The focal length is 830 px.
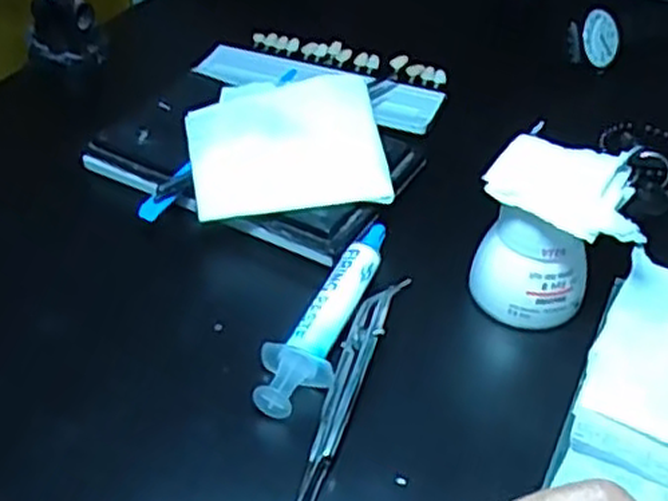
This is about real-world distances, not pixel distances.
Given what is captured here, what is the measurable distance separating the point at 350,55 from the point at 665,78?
0.20 meters

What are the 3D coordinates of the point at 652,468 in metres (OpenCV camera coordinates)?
(0.110, 0.075, 0.290)

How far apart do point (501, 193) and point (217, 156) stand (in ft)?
0.48

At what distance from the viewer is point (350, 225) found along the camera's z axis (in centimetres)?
39.5

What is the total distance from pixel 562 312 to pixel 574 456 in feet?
0.25

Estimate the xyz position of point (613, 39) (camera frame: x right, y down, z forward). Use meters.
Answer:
(0.176, -0.132, 0.527)

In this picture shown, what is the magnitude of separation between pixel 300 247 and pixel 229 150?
63 mm

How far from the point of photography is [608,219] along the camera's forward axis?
0.32m

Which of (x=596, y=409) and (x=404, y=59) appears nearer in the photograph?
(x=596, y=409)

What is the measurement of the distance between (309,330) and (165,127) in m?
0.16

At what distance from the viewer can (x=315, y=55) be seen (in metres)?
0.53

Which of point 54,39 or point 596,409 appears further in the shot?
point 54,39

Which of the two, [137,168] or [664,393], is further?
[137,168]

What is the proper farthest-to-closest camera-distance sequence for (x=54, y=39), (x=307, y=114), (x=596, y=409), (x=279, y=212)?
(x=54, y=39) → (x=307, y=114) → (x=279, y=212) → (x=596, y=409)

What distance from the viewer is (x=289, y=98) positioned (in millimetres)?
445

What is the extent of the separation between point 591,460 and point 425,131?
0.719 feet

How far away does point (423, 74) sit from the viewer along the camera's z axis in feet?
1.68

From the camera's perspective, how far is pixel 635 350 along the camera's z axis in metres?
0.33

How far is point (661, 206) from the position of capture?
0.42 m

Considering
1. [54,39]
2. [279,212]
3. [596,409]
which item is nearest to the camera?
[596,409]

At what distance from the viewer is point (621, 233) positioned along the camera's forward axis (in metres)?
0.32

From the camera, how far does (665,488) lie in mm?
289

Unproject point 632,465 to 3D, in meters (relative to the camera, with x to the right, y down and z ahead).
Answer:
(0.103, 0.074, 0.291)
